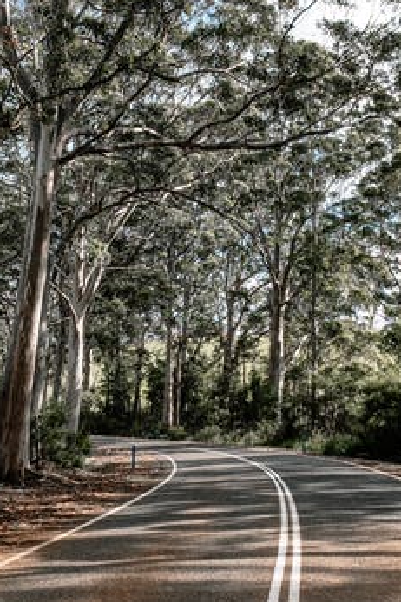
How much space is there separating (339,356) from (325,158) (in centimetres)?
1200

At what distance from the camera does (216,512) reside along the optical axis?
12.7 meters

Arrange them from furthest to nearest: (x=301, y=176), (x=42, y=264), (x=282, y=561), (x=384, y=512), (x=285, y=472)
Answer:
(x=301, y=176) → (x=285, y=472) → (x=42, y=264) → (x=384, y=512) → (x=282, y=561)

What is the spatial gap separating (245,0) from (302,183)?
1813 centimetres

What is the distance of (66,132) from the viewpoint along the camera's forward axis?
17618 millimetres

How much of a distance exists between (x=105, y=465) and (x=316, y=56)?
41.2 feet

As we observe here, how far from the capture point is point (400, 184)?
111ft

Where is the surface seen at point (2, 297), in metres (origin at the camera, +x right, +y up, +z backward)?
(-8.41, 0.16, -34.89)

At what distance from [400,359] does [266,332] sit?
1850 centimetres

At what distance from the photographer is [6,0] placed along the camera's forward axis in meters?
16.5

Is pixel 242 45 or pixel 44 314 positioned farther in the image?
pixel 44 314

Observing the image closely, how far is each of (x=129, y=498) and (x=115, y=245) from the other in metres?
20.7

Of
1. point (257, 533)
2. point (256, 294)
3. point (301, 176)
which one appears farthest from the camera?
point (256, 294)

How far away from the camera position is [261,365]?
209ft

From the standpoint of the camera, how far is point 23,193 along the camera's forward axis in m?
29.3

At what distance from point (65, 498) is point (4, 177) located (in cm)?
1611

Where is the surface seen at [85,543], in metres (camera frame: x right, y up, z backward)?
(-1.32, -2.79, -9.61)

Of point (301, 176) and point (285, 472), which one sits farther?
point (301, 176)

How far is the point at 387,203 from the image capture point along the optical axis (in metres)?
38.0

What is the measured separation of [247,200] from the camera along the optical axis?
2866 centimetres

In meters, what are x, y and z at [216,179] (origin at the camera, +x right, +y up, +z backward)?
(0.50, 4.01, -27.38)

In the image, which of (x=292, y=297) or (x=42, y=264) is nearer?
(x=42, y=264)

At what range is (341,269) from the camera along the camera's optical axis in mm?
40233
